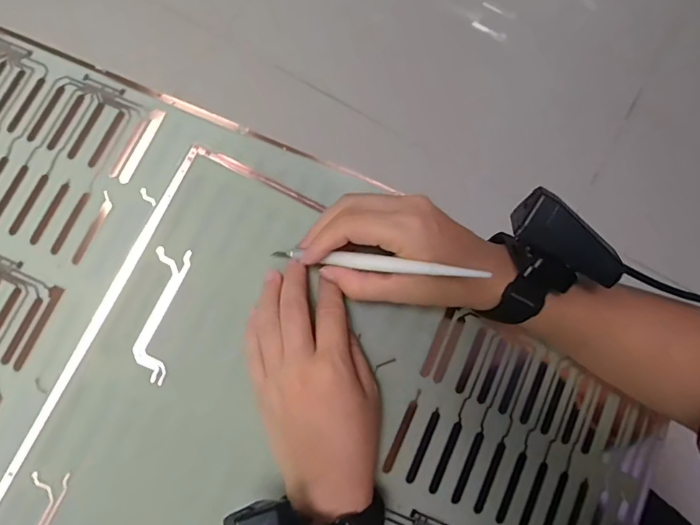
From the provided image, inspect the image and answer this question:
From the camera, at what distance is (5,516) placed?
0.943ft

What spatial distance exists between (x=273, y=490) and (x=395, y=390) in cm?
10.7

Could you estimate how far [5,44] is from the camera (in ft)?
1.295

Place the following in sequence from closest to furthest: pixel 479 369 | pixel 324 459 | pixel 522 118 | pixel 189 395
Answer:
pixel 324 459 → pixel 189 395 → pixel 479 369 → pixel 522 118

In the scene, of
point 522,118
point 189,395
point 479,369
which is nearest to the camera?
point 189,395

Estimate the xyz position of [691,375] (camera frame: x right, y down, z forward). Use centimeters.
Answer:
(22.2, 7.3, 30.4)

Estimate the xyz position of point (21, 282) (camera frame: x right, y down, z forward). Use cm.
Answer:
(-24.9, 1.5, 35.4)

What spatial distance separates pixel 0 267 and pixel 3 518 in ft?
0.580

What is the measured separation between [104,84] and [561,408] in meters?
0.454

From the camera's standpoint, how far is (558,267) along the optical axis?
0.941 ft

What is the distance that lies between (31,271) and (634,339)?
434mm

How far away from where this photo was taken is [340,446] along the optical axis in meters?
0.280

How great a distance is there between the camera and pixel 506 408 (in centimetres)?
35.6

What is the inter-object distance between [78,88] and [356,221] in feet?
0.904

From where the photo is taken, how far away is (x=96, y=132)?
0.379m

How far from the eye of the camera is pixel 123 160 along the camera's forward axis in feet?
1.213

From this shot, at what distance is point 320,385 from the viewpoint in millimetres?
282

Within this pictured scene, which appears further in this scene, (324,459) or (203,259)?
(203,259)

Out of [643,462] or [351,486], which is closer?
[351,486]

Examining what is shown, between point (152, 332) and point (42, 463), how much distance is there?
104 mm

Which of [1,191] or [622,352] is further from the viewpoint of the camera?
[1,191]

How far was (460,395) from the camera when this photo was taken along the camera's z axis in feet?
1.152

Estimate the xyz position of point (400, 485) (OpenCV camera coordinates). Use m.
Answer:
(0.036, 0.160, 0.334)
